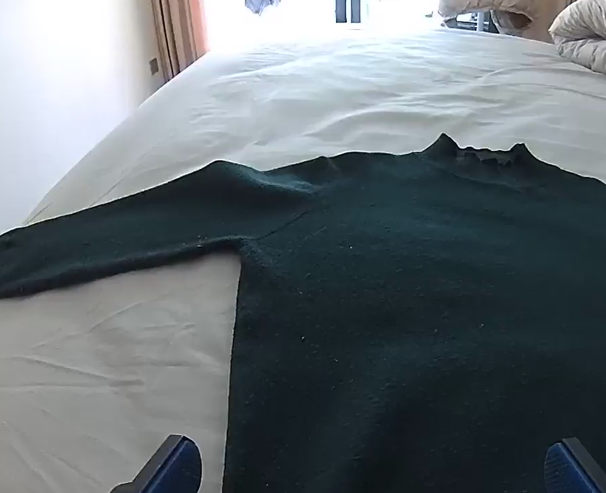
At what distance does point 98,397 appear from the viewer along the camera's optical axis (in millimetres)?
267

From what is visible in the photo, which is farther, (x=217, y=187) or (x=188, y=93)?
(x=188, y=93)

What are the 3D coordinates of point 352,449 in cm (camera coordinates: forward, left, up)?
(21.3, -2.5, -11.1)

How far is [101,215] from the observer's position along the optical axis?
1.486 feet

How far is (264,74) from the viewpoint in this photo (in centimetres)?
88.6

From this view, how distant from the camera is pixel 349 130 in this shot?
1.929 feet

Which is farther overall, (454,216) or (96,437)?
(454,216)

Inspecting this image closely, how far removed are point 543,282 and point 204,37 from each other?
8.519 ft

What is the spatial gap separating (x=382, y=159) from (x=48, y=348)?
0.396 metres

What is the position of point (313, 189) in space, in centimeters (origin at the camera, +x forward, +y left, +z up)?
(43.2, -1.0, 5.9)

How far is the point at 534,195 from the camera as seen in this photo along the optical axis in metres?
0.416

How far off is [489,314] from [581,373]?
8.0cm

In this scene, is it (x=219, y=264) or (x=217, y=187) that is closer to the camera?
(x=219, y=264)

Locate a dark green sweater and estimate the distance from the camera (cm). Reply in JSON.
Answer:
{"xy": [453, 324], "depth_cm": 27.8}

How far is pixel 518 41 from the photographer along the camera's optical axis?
1.334 m

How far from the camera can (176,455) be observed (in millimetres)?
93

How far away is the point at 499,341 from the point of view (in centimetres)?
26.1

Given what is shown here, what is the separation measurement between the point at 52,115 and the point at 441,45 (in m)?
1.492
